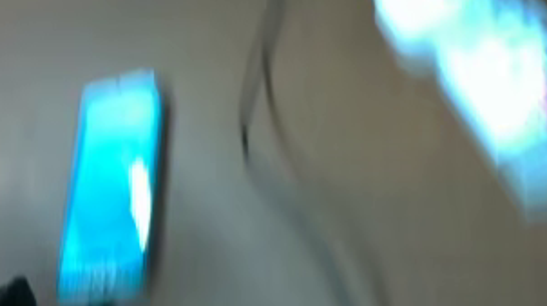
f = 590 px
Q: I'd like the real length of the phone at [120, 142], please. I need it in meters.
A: about 0.171 m
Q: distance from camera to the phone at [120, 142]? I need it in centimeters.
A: about 41.7 cm
